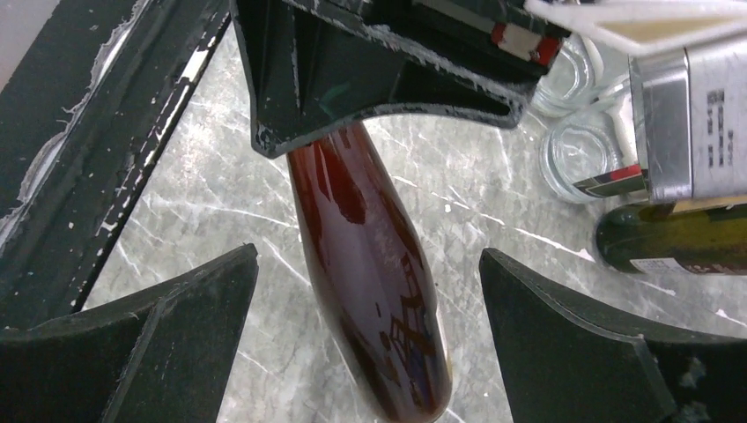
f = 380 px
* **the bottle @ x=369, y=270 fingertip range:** 4 centimeters
